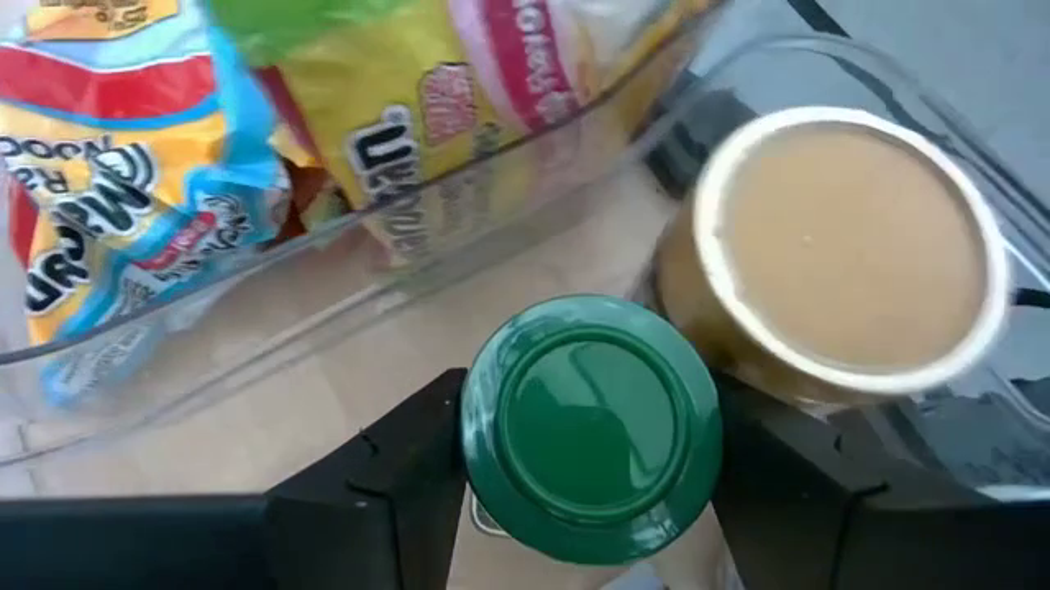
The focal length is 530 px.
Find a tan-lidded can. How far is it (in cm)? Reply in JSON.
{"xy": [845, 246], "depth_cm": 9.8}
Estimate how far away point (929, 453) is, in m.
0.20
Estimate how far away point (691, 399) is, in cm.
8.7
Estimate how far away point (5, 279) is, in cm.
20.8
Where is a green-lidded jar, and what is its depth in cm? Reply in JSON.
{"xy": [593, 430], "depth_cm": 8.5}
